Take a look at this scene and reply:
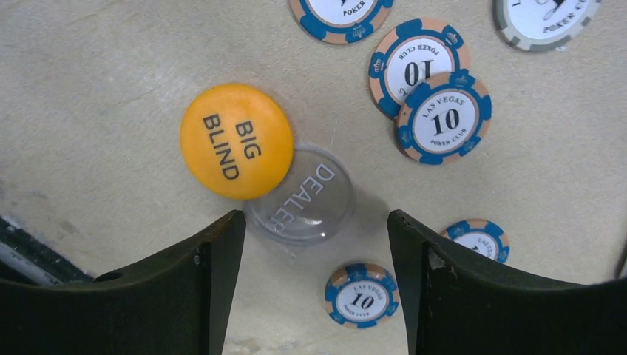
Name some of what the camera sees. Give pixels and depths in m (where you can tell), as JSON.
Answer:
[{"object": "clear DEALER button", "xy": [303, 198]}, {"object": "yellow BIG BLIND button", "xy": [237, 141], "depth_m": 0.132}]

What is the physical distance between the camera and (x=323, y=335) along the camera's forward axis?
188 mm

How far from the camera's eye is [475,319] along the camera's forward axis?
0.219ft

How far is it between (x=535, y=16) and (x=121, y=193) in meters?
0.190

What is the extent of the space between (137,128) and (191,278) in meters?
0.083

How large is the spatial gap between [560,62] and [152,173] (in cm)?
18.0

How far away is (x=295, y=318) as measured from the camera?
0.598 ft

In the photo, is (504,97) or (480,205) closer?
(504,97)

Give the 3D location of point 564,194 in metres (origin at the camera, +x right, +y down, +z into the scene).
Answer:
(0.118, 0.005, 0.153)

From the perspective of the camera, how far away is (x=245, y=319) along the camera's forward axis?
183mm

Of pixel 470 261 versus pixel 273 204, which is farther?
pixel 273 204

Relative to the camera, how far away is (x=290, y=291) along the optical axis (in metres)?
0.175

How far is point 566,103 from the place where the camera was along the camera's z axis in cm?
13.5

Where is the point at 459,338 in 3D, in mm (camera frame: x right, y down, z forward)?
(33, 36, 74)

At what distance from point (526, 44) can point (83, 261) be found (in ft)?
0.746

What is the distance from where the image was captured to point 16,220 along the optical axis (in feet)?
0.508

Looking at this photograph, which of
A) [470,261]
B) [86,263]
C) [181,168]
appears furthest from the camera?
[86,263]

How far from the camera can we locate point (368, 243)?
0.162 m
